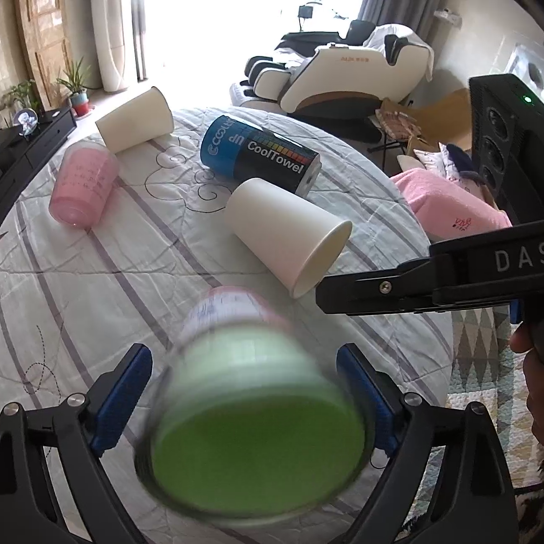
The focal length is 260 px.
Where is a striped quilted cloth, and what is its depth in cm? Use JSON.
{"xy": [80, 301], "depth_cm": 18.8}
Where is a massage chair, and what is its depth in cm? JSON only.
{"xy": [335, 79], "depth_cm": 113.8}
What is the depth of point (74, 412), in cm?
6.2
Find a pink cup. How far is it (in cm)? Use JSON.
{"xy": [82, 188], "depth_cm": 18.8}
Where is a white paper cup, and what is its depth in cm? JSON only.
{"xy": [285, 230], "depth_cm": 17.1}
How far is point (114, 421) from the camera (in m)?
0.072
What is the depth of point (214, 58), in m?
2.087
